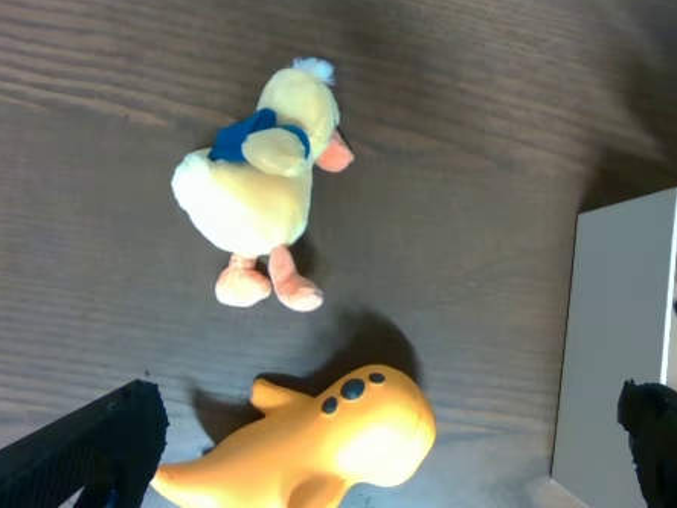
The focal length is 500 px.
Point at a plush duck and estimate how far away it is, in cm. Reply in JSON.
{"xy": [243, 180], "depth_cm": 26.4}
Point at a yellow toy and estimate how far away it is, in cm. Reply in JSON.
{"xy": [345, 438], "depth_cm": 25.8}
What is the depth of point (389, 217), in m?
0.338
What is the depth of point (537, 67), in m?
0.369
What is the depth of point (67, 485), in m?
0.071
